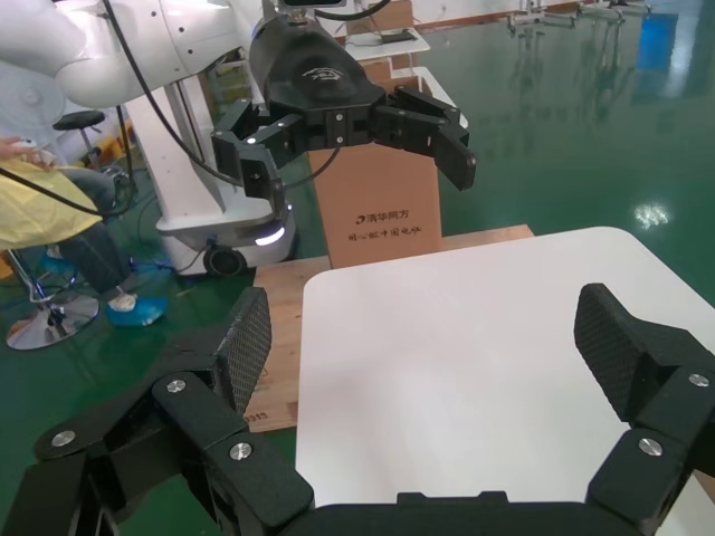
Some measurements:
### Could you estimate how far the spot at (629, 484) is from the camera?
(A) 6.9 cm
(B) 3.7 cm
(A) 6.9 cm

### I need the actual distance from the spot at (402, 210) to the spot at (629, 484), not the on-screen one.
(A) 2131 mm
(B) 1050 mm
(B) 1050 mm

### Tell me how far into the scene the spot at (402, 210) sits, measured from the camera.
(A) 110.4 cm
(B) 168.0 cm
(A) 110.4 cm

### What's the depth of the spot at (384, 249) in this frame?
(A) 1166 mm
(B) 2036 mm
(A) 1166 mm

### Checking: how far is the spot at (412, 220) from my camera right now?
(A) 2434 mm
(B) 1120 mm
(B) 1120 mm

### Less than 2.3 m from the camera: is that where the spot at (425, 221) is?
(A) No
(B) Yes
(B) Yes

